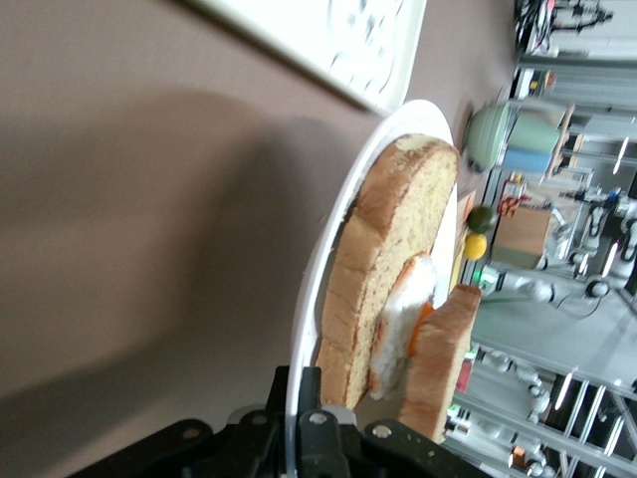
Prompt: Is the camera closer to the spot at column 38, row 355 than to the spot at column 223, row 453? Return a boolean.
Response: False

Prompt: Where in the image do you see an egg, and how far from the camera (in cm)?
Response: column 403, row 319, 19.0 cm

